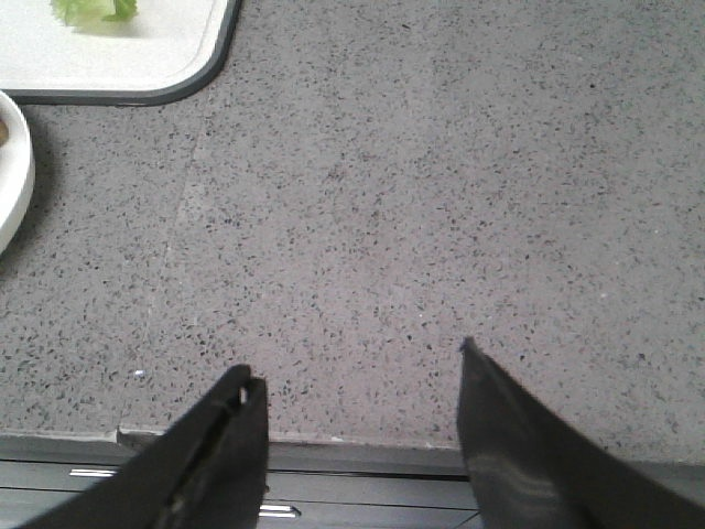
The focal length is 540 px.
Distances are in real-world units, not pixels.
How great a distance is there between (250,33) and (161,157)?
11.5 centimetres

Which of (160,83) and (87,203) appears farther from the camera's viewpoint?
(160,83)

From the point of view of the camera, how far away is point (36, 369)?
0.837 feet

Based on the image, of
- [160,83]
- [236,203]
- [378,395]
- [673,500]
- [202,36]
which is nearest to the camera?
[673,500]

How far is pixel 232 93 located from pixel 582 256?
226 mm

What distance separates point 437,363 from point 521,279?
0.061 meters

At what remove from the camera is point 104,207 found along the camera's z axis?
301 mm

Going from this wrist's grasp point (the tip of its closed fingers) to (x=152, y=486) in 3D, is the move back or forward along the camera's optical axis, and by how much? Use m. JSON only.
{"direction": "back", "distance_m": 0.045}

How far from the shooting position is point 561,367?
0.799 ft

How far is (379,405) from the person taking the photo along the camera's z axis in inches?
9.41

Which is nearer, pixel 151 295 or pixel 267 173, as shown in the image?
pixel 151 295

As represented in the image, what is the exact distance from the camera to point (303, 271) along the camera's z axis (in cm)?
27.5

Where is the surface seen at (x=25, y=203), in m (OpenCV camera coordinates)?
(-0.172, -0.026, 0.291)

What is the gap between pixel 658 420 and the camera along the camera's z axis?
23.0cm

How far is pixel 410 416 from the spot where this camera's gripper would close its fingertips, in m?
0.128

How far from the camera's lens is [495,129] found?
1.038ft

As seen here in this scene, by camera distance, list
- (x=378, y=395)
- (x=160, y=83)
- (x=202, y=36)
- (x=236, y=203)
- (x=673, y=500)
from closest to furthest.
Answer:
(x=673, y=500) < (x=378, y=395) < (x=236, y=203) < (x=160, y=83) < (x=202, y=36)

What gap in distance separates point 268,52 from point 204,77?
4.7 cm

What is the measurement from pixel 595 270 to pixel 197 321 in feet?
0.641

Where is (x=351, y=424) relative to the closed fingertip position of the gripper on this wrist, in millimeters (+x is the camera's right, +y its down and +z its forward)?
(-2, 43, 119)

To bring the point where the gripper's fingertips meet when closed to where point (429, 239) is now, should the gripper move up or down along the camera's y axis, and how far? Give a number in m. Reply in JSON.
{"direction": "up", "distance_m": 0.038}

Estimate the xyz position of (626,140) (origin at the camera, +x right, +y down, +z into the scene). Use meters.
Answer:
(0.156, -0.062, 0.307)

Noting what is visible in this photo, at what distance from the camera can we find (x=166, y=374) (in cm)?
25.1

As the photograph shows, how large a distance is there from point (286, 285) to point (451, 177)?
0.109 metres

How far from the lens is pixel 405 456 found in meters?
0.236

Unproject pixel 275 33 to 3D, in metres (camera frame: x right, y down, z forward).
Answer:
(-0.049, -0.147, 0.369)

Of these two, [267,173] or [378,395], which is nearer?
[378,395]
